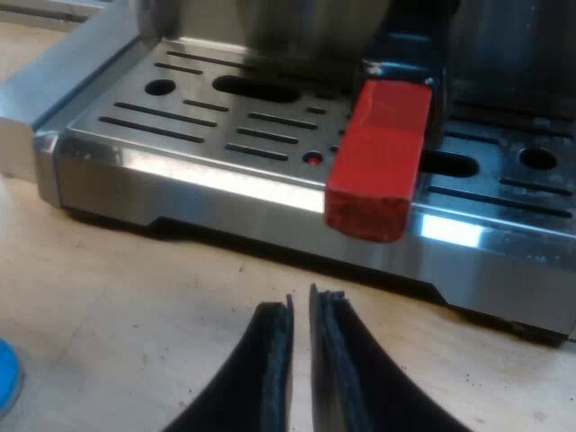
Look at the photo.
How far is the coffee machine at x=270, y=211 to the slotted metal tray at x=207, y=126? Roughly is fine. Approximately 0.07 m
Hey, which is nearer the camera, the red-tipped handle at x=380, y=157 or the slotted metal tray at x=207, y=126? The red-tipped handle
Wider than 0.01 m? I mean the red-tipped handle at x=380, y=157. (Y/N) Y
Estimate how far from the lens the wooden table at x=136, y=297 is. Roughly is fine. Approximately 0.30 m
